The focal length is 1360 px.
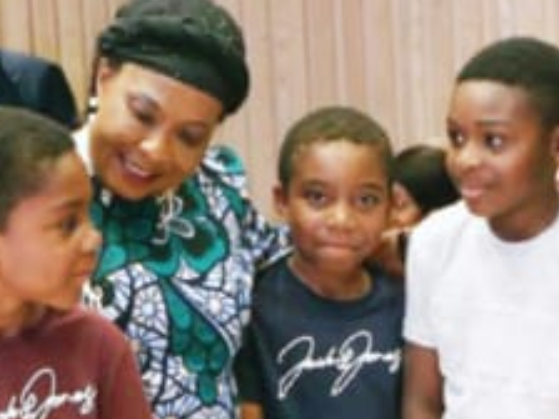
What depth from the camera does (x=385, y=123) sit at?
16.0 ft

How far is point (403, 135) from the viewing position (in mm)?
4829

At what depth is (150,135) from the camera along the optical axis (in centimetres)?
152

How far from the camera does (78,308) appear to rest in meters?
1.48

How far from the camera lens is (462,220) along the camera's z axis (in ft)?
5.53

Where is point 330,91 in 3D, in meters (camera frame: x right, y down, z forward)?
(0.19, -0.43, 4.96)

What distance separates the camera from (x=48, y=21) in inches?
217

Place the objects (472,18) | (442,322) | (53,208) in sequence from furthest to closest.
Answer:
1. (472,18)
2. (442,322)
3. (53,208)

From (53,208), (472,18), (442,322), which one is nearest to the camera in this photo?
(53,208)

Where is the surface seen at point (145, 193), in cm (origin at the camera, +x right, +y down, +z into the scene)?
(-15, -2, 155)

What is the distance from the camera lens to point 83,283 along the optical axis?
1408 millimetres

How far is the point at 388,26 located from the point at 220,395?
3375 millimetres

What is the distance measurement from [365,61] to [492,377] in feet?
11.1

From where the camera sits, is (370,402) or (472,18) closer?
(370,402)

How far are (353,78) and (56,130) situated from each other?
11.6ft

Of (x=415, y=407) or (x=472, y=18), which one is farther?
(x=472, y=18)

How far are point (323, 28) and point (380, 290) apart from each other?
3279 millimetres

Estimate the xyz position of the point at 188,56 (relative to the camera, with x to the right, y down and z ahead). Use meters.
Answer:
(-0.10, -0.17, 1.55)

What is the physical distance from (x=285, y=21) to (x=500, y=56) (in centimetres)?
345

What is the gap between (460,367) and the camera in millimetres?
1613

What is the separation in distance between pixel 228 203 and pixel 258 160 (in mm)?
3407

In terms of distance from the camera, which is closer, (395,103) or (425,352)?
(425,352)

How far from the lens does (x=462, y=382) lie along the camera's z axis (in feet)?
5.28
